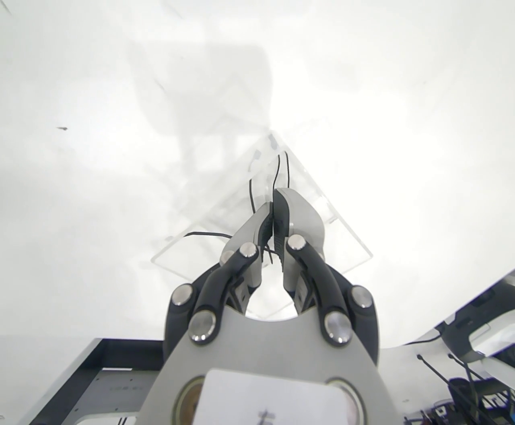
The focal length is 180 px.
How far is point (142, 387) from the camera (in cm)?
47.8
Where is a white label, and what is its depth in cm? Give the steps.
Position in the image: (231, 397)
Opposite edges: (200, 397), (345, 397)
Apparent size = 345 - 200 = 145 px
Physical size ≈ 3.4 cm
Depth = focal length * physical size / apparent size = 180 * 3.4 / 145 = 4.2 cm
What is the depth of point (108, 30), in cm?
8.0
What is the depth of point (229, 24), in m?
0.083
